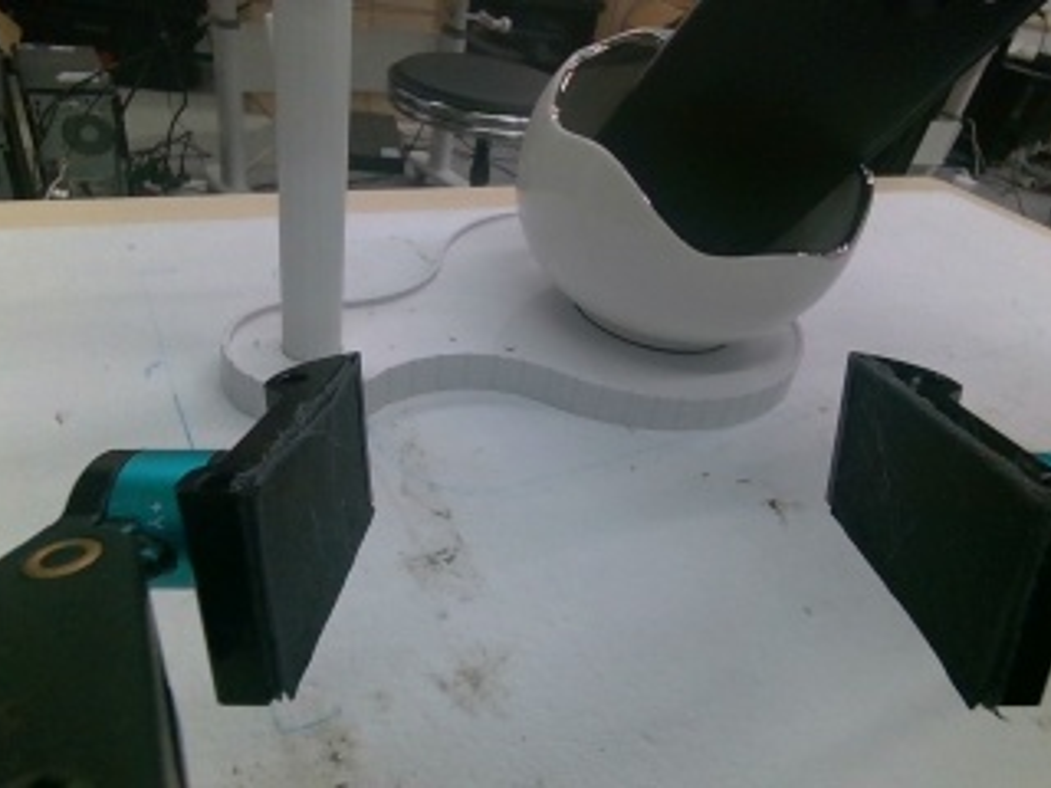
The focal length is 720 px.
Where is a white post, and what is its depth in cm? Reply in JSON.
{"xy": [303, 336], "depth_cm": 24.0}
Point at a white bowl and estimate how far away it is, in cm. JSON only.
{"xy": [684, 300], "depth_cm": 25.2}
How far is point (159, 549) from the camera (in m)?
0.08
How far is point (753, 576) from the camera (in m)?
0.22
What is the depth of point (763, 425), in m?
0.29
